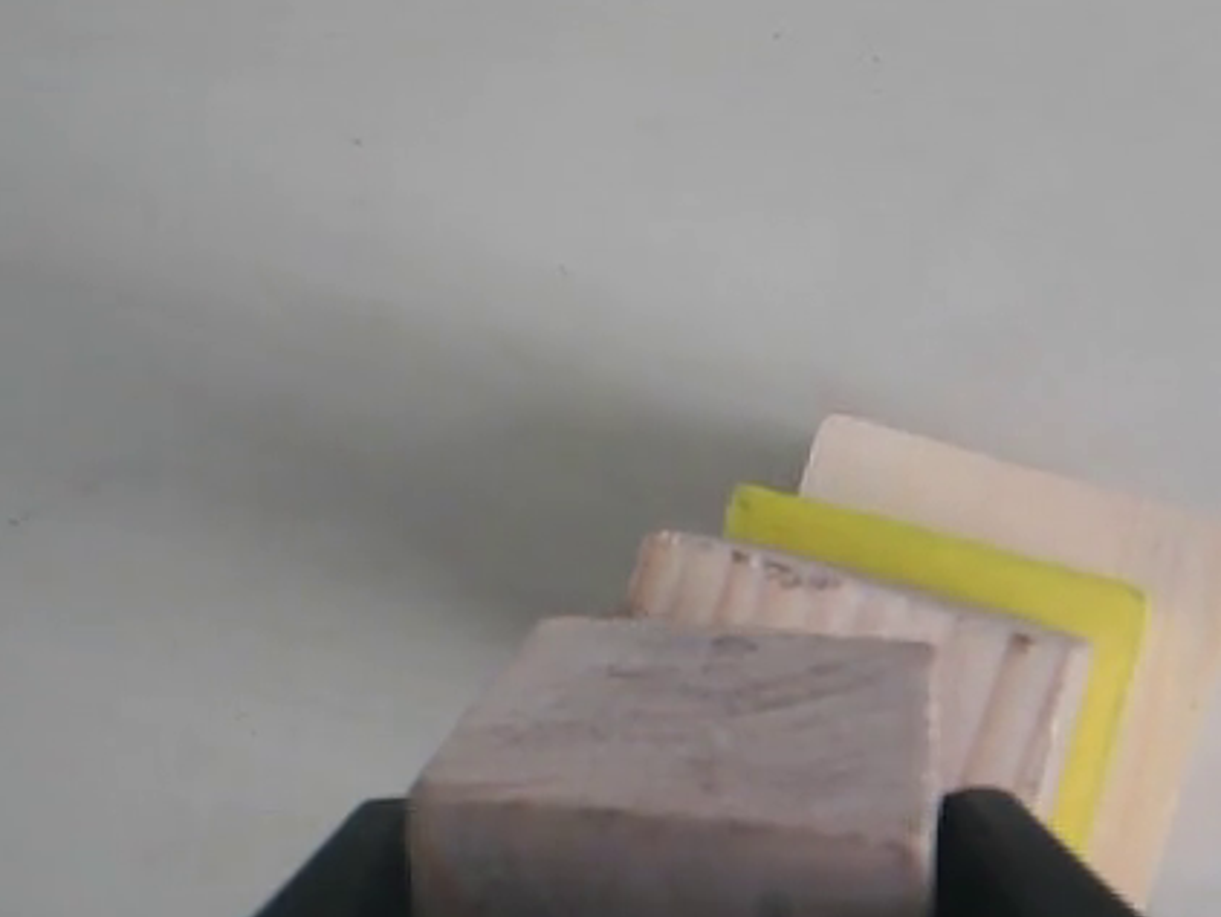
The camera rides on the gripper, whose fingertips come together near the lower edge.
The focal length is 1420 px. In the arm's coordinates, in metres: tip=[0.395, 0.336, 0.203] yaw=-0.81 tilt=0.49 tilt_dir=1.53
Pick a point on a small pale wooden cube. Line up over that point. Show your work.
Small pale wooden cube: at (666, 834)
Going straight down, the gripper lands at: (685, 906)
Offset right in the image ~ 0.005 m
Offset up in the image ~ 0.011 m
Image right, in the arm's axes = (cos(yaw), sin(yaw)) = (cos(-0.81), sin(-0.81)) = (0.689, -0.724)
Image up, in the arm's axes = (-sin(yaw), cos(yaw)) = (0.724, 0.689)
Move = offset right * image right + offset up * image up = 0.005 * (0.689, -0.724) + 0.011 * (0.724, 0.689) = (0.011, 0.004) m
New position = tip + move = (0.395, 0.336) + (0.011, 0.004) = (0.406, 0.340) m
Distance to move = sqrt(0.011**2 + 0.004**2) = 0.012 m
Lined up already (within 0.02 m)? 0.012 < 0.02, so yes
